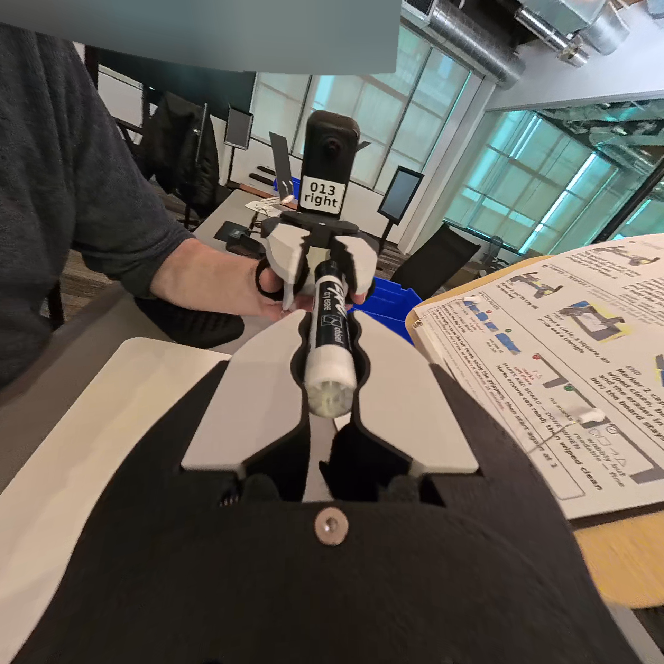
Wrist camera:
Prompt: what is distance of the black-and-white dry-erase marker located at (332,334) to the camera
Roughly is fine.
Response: That's 11cm.

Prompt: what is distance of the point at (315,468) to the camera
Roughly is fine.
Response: That's 34cm.

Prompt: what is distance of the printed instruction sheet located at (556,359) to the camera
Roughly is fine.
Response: That's 27cm.

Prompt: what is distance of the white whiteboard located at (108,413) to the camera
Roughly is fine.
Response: That's 30cm.

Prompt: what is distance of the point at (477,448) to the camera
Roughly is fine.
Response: That's 7cm.

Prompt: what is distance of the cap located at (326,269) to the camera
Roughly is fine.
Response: That's 17cm.

